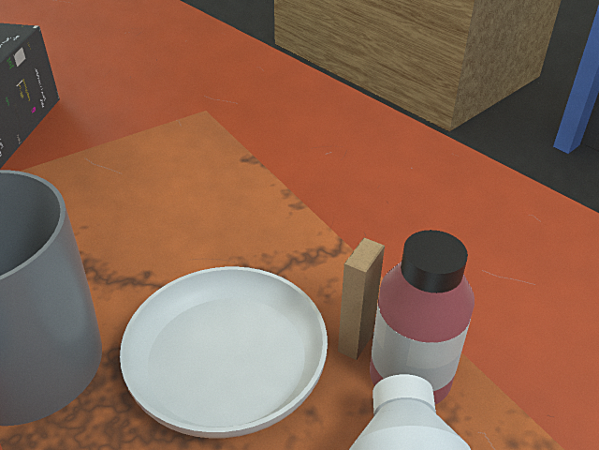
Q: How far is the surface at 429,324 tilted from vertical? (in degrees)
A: 28°
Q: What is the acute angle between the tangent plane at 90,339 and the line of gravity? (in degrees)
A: 2°
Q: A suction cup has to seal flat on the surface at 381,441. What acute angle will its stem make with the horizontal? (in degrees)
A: 57°
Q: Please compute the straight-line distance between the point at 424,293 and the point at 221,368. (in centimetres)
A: 13 cm
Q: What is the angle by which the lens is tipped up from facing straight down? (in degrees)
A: 49°
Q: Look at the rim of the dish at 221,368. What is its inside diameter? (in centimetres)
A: 11 cm
